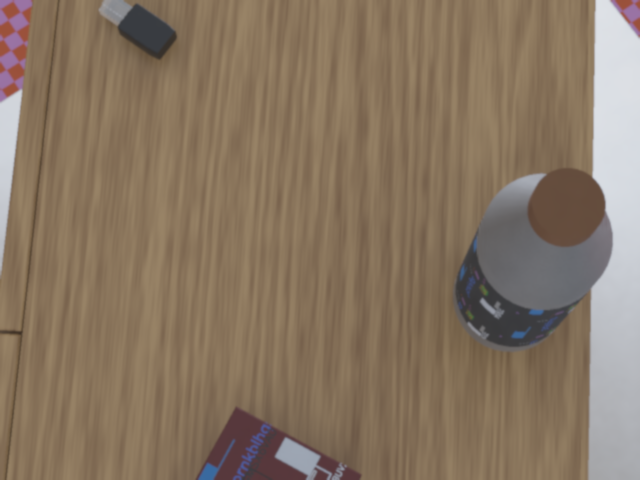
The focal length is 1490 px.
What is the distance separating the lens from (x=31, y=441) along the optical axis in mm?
757

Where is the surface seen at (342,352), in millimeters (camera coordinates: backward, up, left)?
(-770, -58, -12)

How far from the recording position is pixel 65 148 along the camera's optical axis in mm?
796

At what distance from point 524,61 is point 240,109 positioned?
157 mm

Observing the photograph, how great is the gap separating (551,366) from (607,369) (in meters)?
0.568

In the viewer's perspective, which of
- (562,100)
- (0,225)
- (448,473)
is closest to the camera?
(448,473)

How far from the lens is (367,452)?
75.8cm

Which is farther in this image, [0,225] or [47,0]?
[0,225]

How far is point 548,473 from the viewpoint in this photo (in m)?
0.756

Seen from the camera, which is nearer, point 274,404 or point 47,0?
point 274,404

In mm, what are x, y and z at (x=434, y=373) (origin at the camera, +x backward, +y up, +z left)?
(-768, -69, -59)

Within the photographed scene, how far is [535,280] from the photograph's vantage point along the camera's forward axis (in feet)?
2.094

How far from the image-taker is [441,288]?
0.779m

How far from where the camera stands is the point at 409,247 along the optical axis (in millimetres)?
785

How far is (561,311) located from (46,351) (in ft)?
0.880

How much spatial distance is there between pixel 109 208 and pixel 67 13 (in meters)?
0.114

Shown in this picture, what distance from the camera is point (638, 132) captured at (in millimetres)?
1374
